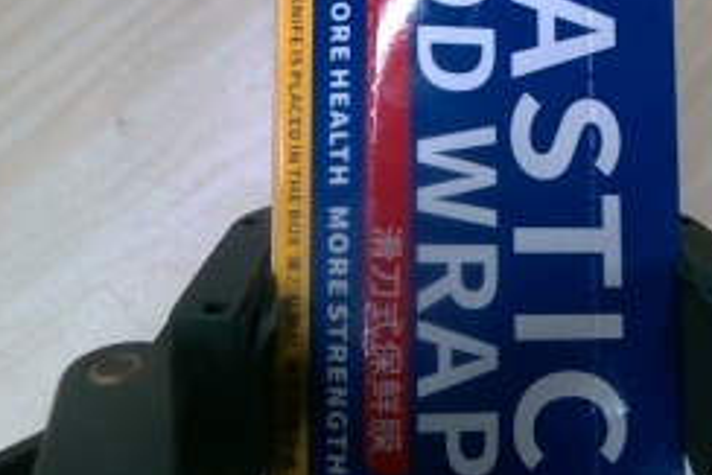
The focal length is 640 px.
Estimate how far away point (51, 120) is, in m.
0.12
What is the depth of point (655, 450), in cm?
8.1
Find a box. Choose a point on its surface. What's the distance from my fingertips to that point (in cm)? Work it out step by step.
Where the fingertips would meet: at (451, 252), depth ≈ 11.4 cm
Box: at (477, 214), depth ≈ 8.3 cm
Forward = object depth - fingertip depth = 8.3 - 11.4 = -3.1 cm
Right of the fingertips ≈ 0.1 cm
Down from the fingertips ≈ -0.7 cm
Straight-line distance = √(forward² + right² + down²) = √((-3.1)² + 0.1² + (-0.7)²) = 3.2 cm
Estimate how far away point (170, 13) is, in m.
0.13
